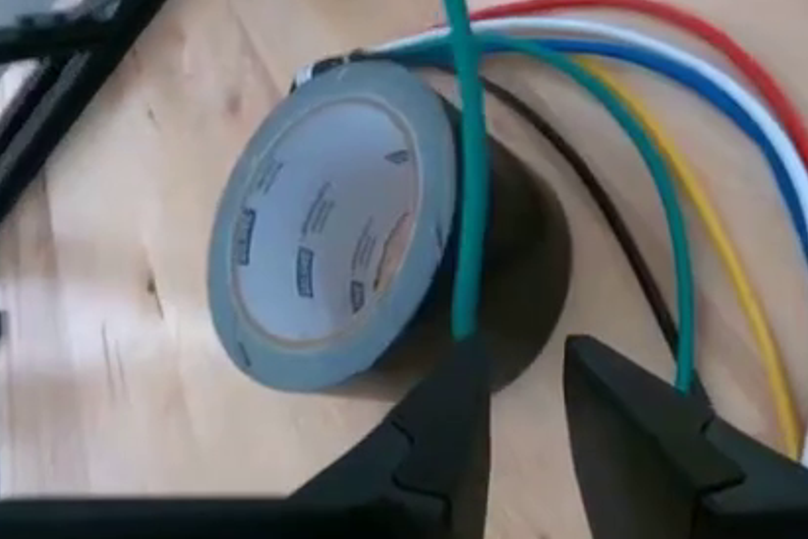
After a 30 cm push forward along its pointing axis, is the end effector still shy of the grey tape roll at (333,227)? Nope.
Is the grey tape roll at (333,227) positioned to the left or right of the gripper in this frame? Left, I think.
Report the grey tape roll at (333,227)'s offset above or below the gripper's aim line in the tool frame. It's 2.3 cm down.
